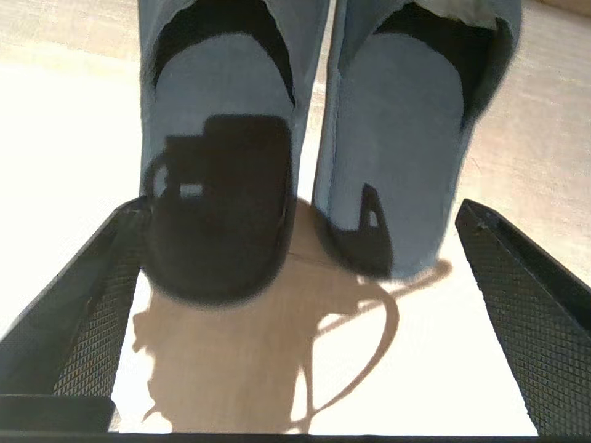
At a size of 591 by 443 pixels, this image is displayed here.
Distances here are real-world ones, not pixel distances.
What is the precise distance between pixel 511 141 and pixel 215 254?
0.650 ft

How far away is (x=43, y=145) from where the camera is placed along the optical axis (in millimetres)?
211

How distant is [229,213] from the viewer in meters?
0.213

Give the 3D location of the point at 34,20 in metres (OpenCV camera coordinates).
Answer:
(-0.144, -0.111, 0.209)

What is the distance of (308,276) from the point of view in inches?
9.32

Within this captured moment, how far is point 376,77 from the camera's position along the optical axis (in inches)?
8.97

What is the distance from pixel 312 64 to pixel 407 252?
0.122 m

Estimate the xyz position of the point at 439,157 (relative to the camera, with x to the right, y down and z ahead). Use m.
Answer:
(0.084, -0.037, 0.236)

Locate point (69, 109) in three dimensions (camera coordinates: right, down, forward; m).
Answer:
(-0.126, -0.063, 0.213)

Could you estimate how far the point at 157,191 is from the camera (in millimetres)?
210

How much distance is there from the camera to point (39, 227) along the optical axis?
0.692ft

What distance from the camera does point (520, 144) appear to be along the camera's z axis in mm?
258

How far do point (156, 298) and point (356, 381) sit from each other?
0.129 m

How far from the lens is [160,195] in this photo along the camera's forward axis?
8.24 inches

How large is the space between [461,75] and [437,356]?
0.170 metres

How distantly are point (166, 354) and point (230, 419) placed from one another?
0.054 m

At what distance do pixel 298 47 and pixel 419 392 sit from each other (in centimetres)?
21.9

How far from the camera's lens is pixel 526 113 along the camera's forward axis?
258 millimetres
